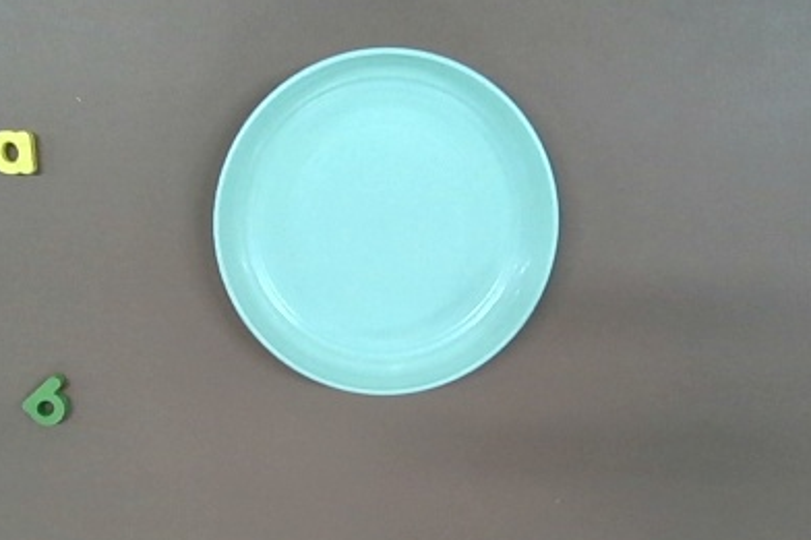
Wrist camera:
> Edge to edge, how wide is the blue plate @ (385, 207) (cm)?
19.6 centimetres.
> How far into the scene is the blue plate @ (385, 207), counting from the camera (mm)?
476 millimetres.
